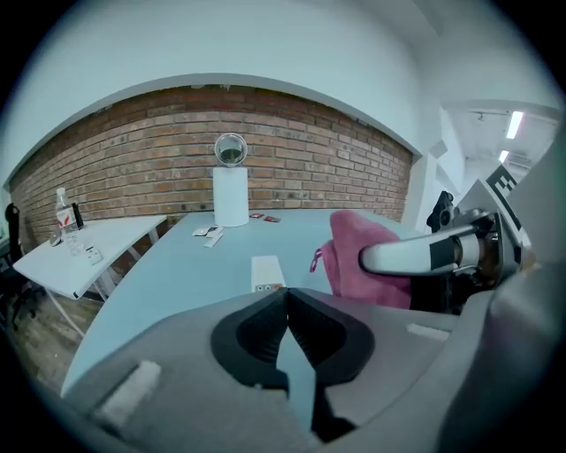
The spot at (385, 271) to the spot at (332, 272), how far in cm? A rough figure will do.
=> 5 cm
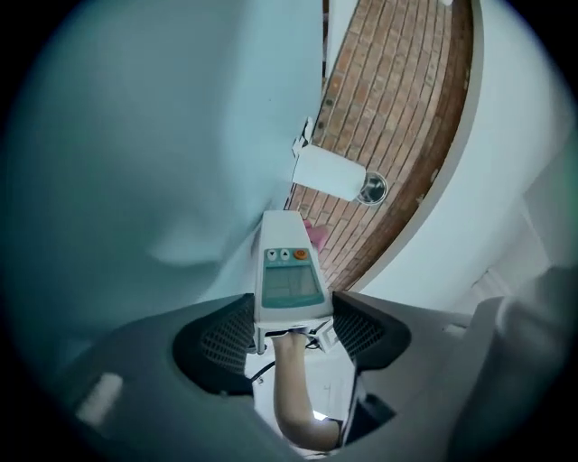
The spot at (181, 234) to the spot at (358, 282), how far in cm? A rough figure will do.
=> 107 cm
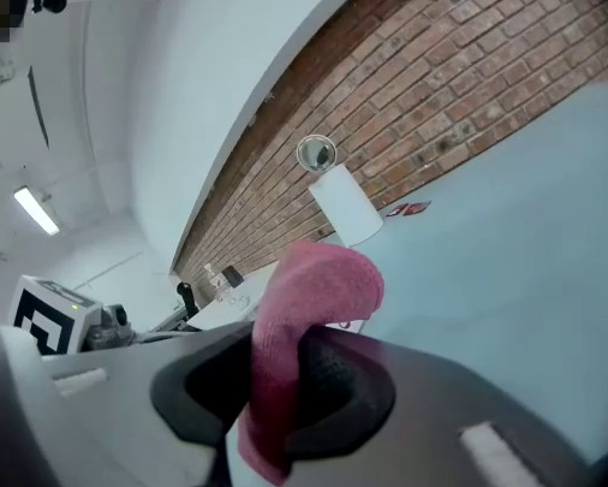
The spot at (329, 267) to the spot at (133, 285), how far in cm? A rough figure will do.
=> 405 cm
